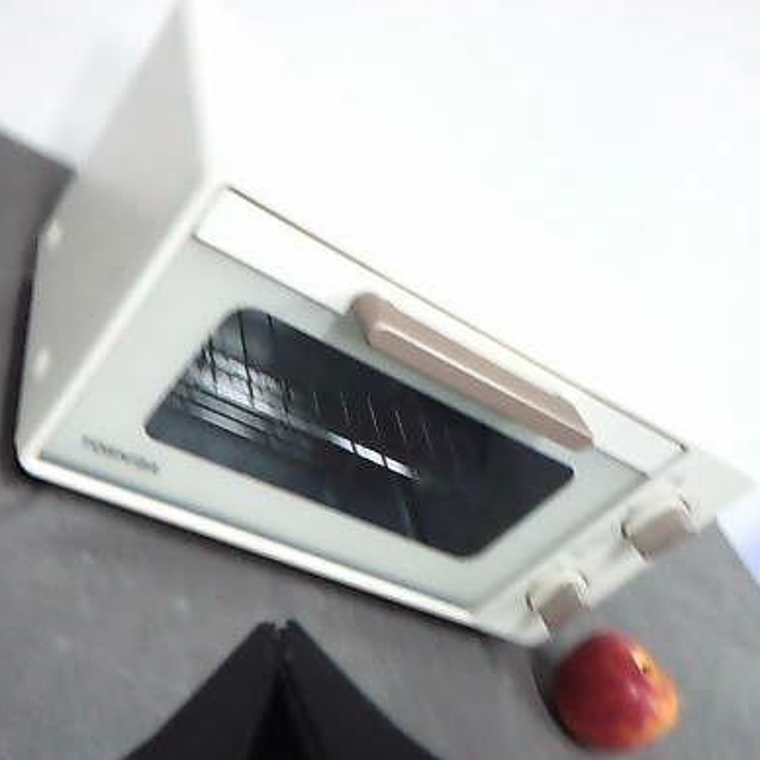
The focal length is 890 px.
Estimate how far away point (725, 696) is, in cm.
77.7
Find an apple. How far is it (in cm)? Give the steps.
Pixel: (617, 704)
Endpoints: (566, 726), (657, 665)
Span in the image = sqrt((657 - 566)**2 + (726 - 665)**2) = 110 px
Physical span ~ 7.0 cm
Depth = focal length * physical span / span in the image = 890 * 7.0 / 110 = 56.6 cm
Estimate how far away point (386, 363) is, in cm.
39.5
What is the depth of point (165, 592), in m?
0.454
